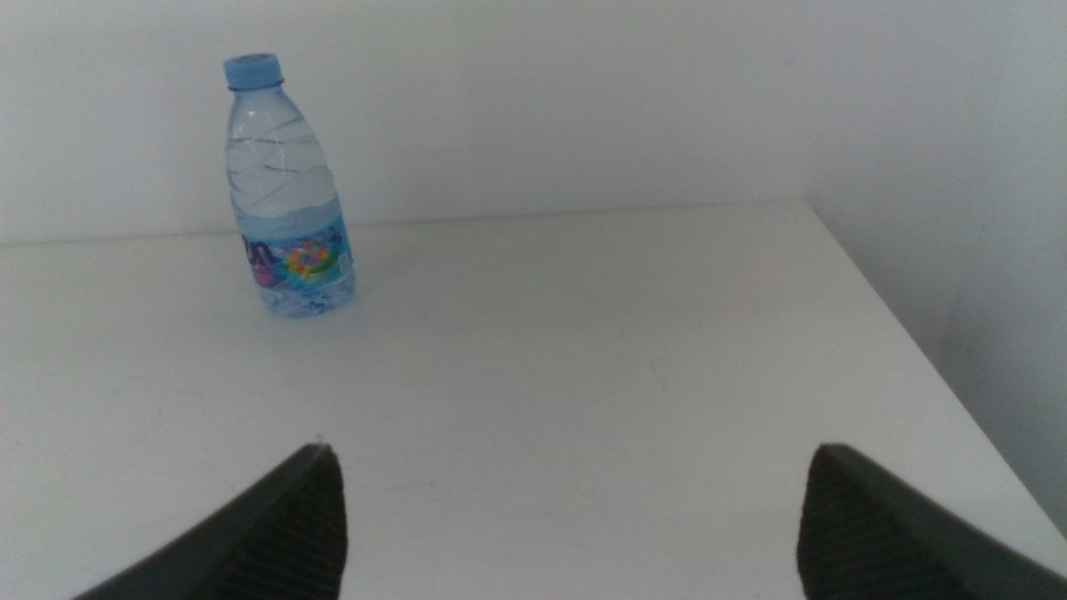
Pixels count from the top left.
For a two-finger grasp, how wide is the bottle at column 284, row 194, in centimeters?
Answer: ~6.4 centimeters
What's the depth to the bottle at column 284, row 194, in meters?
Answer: ~0.476 meters
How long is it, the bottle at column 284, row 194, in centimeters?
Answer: ~17.0 centimeters
